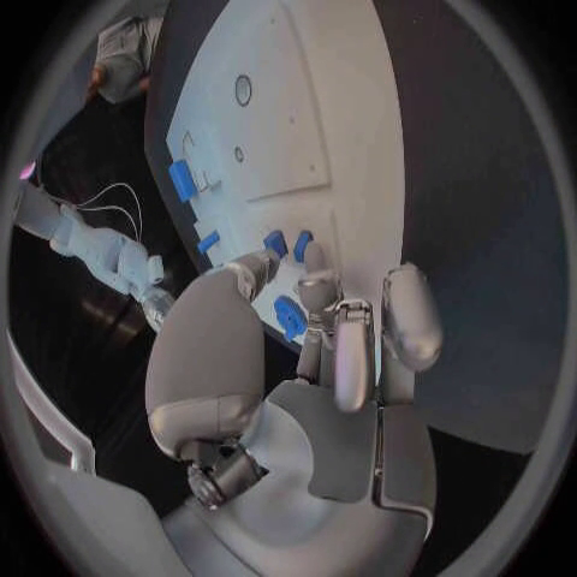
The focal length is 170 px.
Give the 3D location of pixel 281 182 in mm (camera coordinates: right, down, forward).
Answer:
(-7, -74, 130)

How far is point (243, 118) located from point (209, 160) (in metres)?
0.09

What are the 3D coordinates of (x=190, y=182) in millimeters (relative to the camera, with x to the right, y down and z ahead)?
(-179, -154, 238)

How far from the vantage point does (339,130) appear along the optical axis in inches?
3.25

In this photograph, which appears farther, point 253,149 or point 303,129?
point 253,149

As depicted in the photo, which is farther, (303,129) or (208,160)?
(208,160)

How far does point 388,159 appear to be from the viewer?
0.246 ft

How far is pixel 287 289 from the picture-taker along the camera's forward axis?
234 mm

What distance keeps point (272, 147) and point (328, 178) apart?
0.05 meters

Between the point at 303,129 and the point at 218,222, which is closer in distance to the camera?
the point at 303,129

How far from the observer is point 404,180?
7.5 cm

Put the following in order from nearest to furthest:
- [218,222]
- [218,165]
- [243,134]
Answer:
1. [243,134]
2. [218,165]
3. [218,222]

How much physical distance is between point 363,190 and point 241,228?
6.85 inches

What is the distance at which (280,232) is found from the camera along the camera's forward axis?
16.4 centimetres

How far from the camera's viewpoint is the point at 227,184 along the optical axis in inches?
7.23

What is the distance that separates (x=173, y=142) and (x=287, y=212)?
0.920 ft

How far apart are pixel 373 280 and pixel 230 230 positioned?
0.21m

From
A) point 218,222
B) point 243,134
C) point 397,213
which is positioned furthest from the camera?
point 218,222

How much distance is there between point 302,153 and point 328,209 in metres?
0.04

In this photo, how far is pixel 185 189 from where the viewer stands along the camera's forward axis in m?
0.24

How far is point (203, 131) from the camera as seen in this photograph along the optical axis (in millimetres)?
149

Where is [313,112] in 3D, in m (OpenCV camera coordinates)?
(0.015, -0.092, 0.083)

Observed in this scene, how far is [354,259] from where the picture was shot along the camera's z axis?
0.13 meters
